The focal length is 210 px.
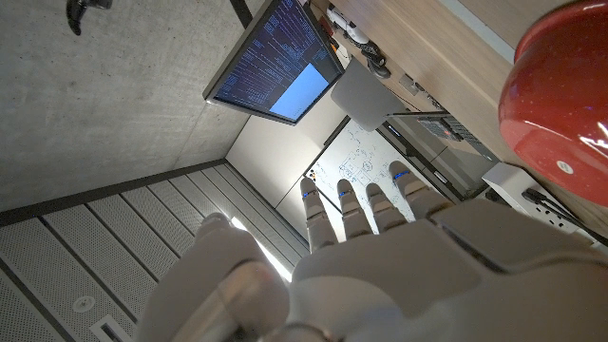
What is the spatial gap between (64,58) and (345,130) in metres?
1.76

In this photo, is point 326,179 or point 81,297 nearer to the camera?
point 81,297

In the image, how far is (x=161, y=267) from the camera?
1.36m

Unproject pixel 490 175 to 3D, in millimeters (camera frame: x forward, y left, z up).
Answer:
(430, -379, 12)

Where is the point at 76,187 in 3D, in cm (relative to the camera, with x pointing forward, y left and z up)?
(127.1, 137.9, -3.4)

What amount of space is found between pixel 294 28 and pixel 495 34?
21.89 inches

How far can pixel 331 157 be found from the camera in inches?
81.78

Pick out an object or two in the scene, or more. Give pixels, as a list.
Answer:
- bowl (560, 95)

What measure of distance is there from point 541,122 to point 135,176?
82.45 inches

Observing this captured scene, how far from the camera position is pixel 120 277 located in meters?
1.18

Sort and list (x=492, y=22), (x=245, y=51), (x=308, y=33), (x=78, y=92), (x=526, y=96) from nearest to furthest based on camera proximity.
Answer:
1. (x=526, y=96)
2. (x=492, y=22)
3. (x=245, y=51)
4. (x=308, y=33)
5. (x=78, y=92)

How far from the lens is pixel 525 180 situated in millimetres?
377

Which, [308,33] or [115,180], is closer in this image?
[308,33]

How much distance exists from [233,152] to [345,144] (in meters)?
1.45

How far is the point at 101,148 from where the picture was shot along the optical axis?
1.22 metres

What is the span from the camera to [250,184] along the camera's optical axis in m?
2.65

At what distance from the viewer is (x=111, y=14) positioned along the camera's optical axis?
852mm

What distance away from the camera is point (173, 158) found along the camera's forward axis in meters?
1.88
